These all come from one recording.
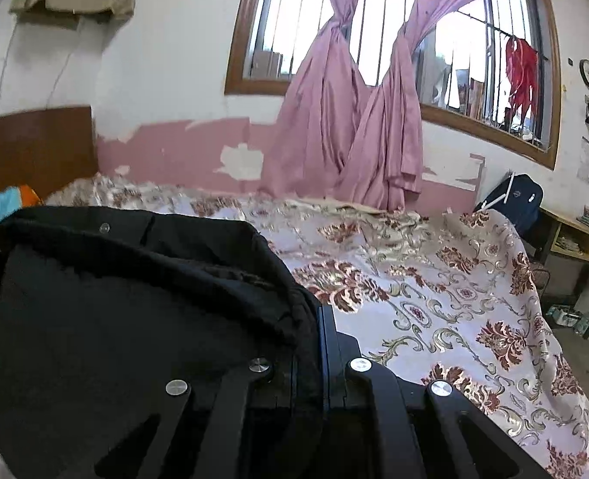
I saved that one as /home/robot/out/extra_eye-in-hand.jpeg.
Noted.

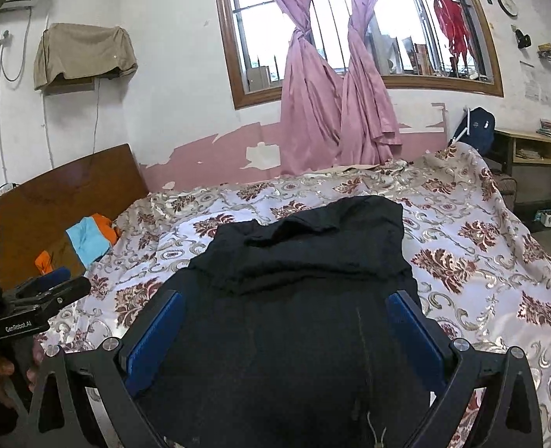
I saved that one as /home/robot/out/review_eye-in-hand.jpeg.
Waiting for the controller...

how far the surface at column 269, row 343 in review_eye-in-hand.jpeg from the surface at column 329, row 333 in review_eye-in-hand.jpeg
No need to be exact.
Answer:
It comes to 8 cm.
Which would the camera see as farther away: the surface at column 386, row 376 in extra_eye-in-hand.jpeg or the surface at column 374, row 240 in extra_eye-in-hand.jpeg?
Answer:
The more distant is the surface at column 374, row 240 in extra_eye-in-hand.jpeg.
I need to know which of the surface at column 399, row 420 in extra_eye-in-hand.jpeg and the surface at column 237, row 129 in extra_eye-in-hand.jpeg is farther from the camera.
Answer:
Farther: the surface at column 237, row 129 in extra_eye-in-hand.jpeg
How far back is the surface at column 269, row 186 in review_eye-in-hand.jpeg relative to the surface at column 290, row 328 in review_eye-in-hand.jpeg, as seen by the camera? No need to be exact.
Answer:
Close to 82 cm.
